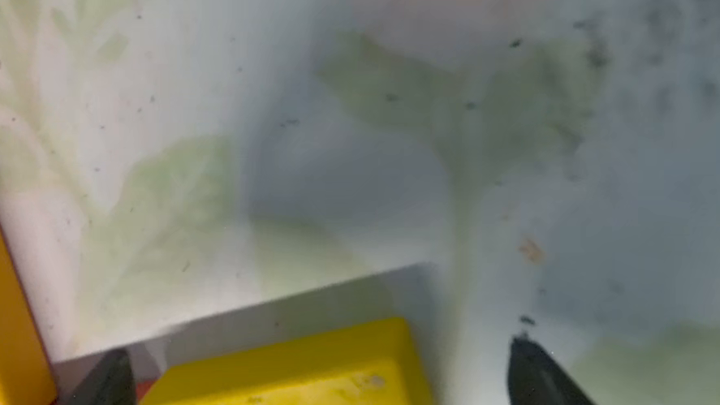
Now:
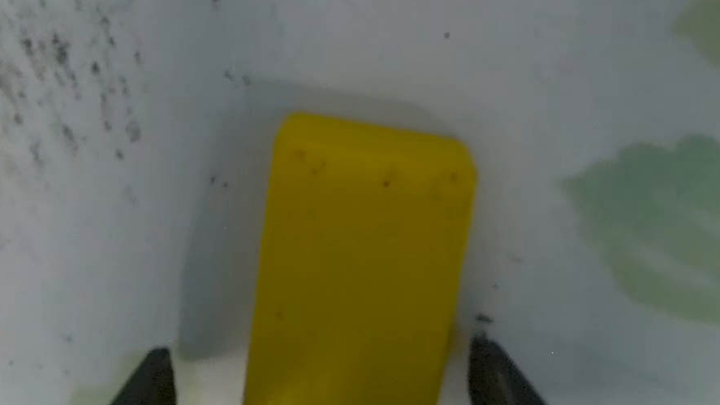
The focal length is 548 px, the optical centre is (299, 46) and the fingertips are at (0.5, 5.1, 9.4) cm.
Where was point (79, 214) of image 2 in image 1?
[687, 173]
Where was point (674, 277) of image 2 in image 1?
out of view
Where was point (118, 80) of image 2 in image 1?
out of view
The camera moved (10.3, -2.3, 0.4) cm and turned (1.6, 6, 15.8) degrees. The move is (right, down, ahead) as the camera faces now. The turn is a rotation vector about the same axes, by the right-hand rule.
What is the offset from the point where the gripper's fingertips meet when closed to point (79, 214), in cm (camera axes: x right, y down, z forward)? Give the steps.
Same point in image 1: (687, 173)
Lens distortion: small
Corrected for the turn = (687, 173) rotated by (-1.6, -6, -15.8) degrees = (628, 84)
Disparity in x = 628 − 79 = 549 px
Pixels from centre = 628 − 299 = 329 px
Depth = (focal length × move right − pixels from centre × move ahead) ÷ disparity = (548 × 10.3 − 329 × 0.4) ÷ 549 = (5644.4 − 131.6) ÷ 549 = 5512.8 ÷ 549 = 10.0 cm
Right of the camera ≈ -4.0 cm
Down from the camera ≈ 2.9 cm
From the fingertips = (right, down, depth) − fingertips = (-4.0, 2.9, 10.0) − (0.5, 5.1, 9.4) = (-4.5, -2.2, 0.6) cm
Would closing now pinch that exact spot? maybe
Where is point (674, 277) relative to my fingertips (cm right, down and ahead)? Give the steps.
Same point in image 1: out of view, so can't triangulate
Depth by eye ≈ 9.0 cm
Right of the camera ≈ 6.2 cm
Down from the camera ≈ 3.5 cm
From the fingertips = (right, down, depth) − fingertips = (6.2, 3.5, 9.0) − (0.5, 5.1, 9.4) = (5.7, -1.6, -0.4) cm
Would closing now pinch that exact spot? no
